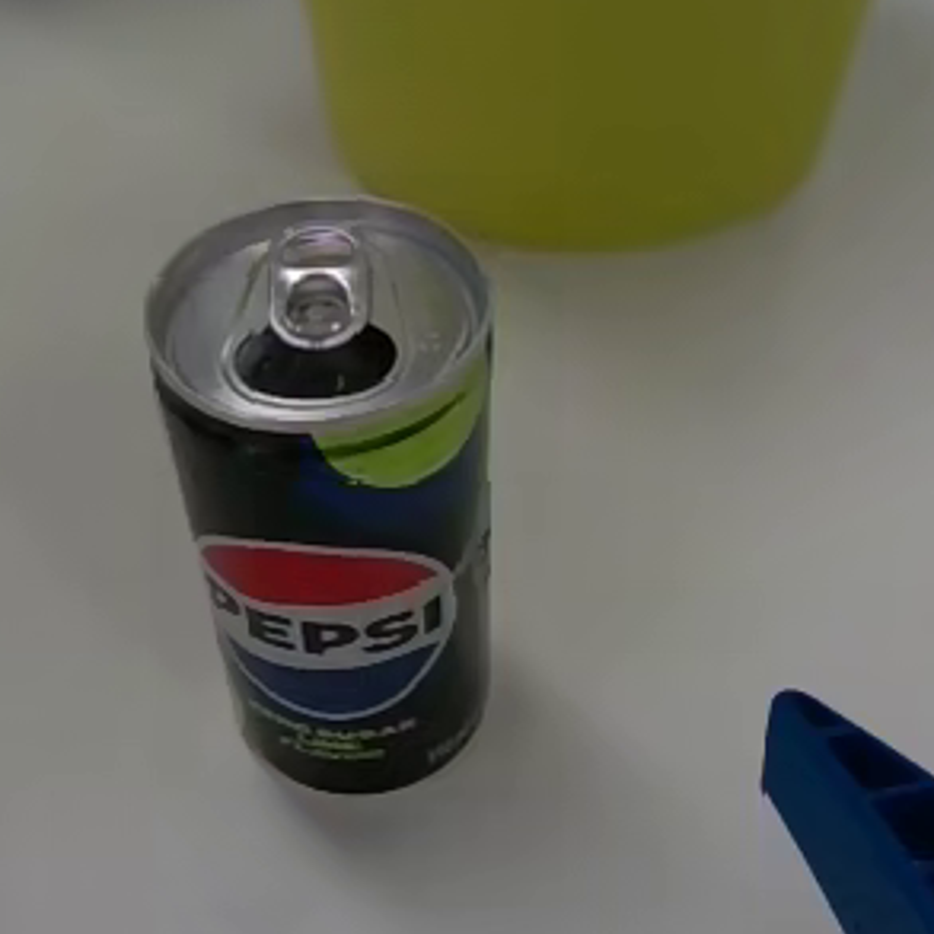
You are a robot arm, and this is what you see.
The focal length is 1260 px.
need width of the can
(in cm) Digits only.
4.8
